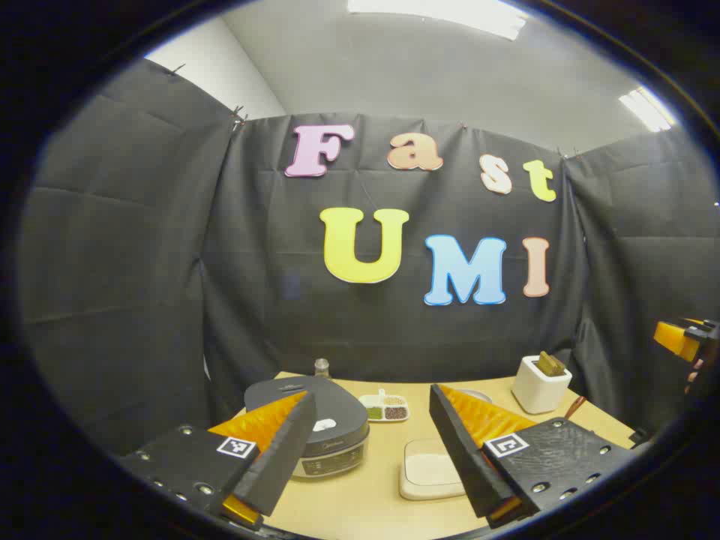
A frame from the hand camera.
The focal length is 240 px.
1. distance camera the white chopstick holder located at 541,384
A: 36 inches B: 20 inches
B
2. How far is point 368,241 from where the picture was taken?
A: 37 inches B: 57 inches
A
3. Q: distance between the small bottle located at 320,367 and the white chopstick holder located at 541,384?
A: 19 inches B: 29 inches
B
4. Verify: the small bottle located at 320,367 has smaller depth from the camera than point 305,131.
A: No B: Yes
B
